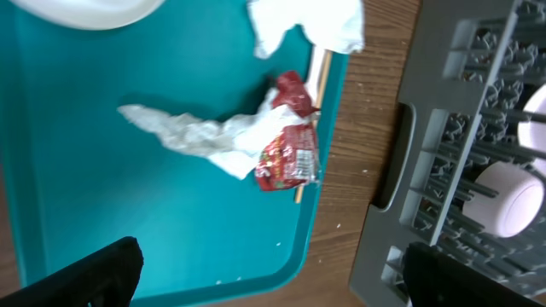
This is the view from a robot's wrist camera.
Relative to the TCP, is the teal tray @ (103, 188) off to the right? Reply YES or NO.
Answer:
NO.
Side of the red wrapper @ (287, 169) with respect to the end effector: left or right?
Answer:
right
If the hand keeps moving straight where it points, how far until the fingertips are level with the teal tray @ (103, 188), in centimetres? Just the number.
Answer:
15
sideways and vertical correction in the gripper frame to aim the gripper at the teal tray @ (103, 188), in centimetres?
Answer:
16 to the left / 7 down
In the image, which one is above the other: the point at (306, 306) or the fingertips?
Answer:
The fingertips.
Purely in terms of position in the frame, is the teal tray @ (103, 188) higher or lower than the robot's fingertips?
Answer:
Higher.
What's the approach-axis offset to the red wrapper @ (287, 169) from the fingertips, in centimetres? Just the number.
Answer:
20
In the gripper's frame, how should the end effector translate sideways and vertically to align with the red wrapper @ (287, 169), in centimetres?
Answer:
1 to the right / 8 down
